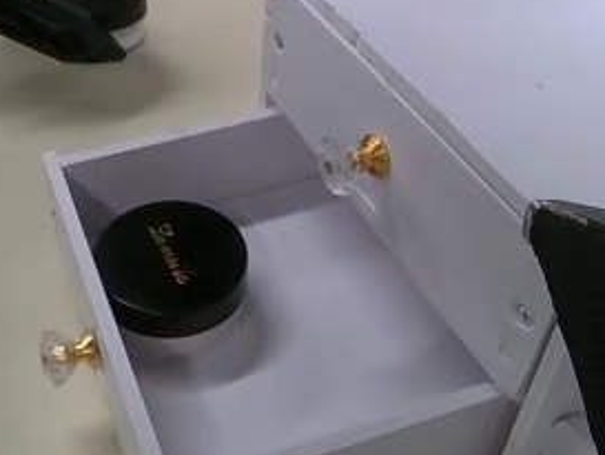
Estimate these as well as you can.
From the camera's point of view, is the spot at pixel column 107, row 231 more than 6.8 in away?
Yes.
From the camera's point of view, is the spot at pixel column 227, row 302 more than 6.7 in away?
Yes.
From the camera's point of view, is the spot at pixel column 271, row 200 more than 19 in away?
No.
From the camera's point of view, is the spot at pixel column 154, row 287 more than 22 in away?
No.
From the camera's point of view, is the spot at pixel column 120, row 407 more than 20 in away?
No.
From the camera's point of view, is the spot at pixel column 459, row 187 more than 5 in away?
Yes.
